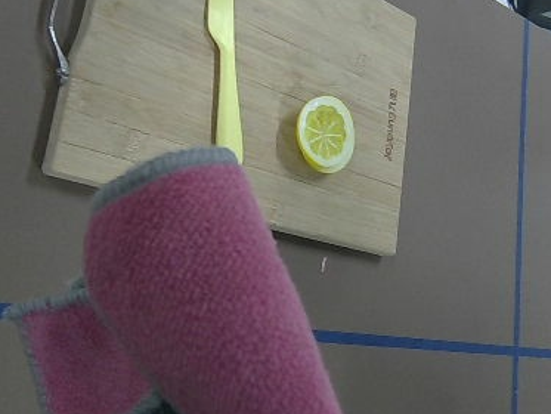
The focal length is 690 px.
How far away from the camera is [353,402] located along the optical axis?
60.5 cm

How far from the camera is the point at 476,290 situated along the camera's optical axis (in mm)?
729

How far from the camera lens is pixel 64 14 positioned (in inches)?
17.95

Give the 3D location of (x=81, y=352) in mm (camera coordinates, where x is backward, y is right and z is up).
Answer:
(-213, -59, -44)

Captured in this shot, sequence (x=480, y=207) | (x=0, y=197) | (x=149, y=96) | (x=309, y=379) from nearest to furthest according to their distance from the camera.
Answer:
(x=309, y=379) → (x=0, y=197) → (x=149, y=96) → (x=480, y=207)

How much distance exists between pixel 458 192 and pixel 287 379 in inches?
23.40

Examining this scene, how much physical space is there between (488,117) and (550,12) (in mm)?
330

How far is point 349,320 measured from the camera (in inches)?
23.97

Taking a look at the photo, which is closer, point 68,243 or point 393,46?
point 68,243

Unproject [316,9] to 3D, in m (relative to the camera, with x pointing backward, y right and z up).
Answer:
(-0.586, 0.036, 0.171)

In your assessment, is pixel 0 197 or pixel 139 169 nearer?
pixel 139 169

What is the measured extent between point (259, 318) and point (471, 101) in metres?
0.639

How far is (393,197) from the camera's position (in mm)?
634

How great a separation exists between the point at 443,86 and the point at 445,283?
204 mm

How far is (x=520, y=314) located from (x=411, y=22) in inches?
13.81

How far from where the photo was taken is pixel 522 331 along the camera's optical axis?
777 millimetres

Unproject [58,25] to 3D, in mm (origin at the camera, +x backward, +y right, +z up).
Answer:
(-453, -145, 121)

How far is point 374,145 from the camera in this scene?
622 mm

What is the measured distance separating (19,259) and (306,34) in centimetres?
29.4

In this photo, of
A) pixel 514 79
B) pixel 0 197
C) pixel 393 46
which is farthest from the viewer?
pixel 514 79

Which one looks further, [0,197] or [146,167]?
[0,197]

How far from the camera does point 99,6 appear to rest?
0.457 m

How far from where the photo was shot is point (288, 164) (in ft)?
1.818
